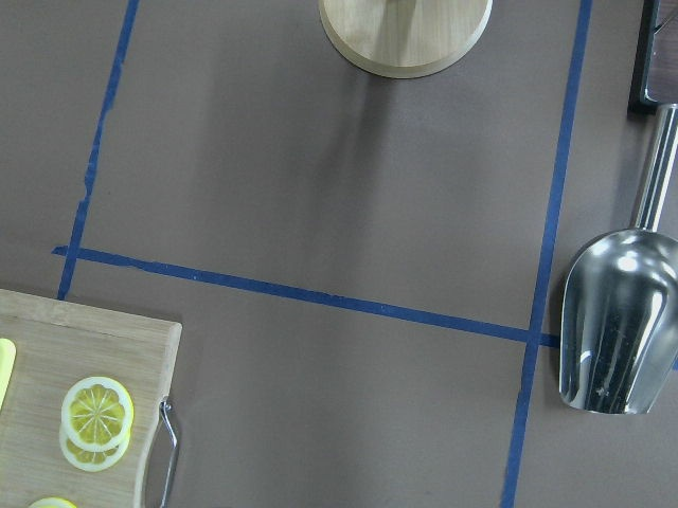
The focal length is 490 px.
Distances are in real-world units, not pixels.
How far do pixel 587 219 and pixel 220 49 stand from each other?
1.152ft

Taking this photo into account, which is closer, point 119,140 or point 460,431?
point 460,431

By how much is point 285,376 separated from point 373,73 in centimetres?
27.1

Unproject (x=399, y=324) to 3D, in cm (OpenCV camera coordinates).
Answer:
(5.0, 6.0, 40.8)

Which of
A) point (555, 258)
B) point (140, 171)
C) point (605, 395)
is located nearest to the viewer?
point (605, 395)

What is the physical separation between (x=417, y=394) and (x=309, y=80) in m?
0.285

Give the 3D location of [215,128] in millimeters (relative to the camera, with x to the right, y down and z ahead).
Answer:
(-110, -110, 433)

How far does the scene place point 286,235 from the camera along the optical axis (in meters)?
0.421

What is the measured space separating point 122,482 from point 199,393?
0.293ft

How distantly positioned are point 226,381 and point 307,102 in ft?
0.823

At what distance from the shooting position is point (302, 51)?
43.6 cm

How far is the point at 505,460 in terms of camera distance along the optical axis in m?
0.393

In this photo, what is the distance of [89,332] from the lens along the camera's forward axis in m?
0.407

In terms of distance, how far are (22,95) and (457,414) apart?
1.564 ft

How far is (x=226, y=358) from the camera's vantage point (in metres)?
0.413

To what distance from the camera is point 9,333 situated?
0.411 meters

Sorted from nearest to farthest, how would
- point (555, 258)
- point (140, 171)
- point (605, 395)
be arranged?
point (605, 395) < point (555, 258) < point (140, 171)

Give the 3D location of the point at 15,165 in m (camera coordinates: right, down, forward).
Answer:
(-0.293, -0.079, 0.441)

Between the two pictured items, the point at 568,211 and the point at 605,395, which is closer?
the point at 605,395

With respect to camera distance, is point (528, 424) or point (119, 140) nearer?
point (528, 424)

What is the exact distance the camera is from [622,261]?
36.3cm

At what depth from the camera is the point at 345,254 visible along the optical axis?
416mm

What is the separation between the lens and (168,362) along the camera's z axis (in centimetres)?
40.4
